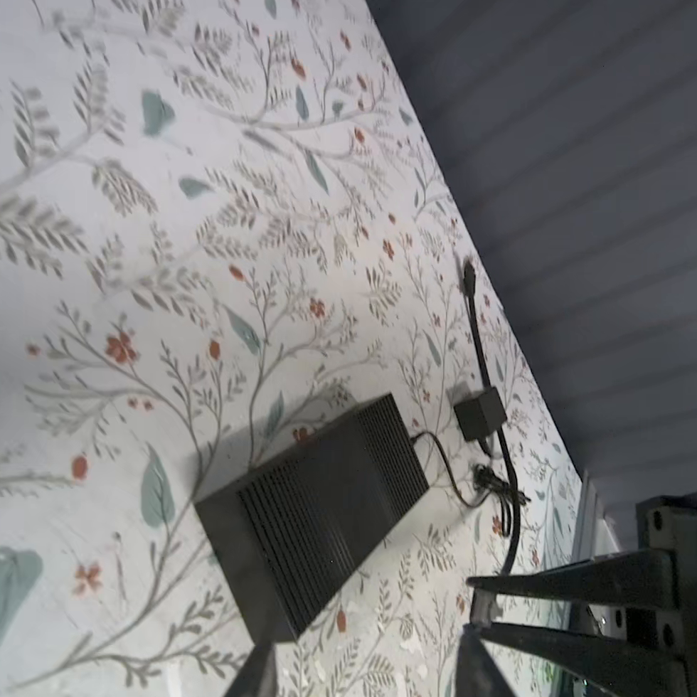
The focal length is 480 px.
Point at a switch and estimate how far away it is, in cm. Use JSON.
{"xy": [318, 508], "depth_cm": 23.4}
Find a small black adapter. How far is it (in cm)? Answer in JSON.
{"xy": [479, 412], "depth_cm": 42.7}
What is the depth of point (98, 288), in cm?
20.6
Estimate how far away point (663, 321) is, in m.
0.571
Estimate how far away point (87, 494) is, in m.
0.181
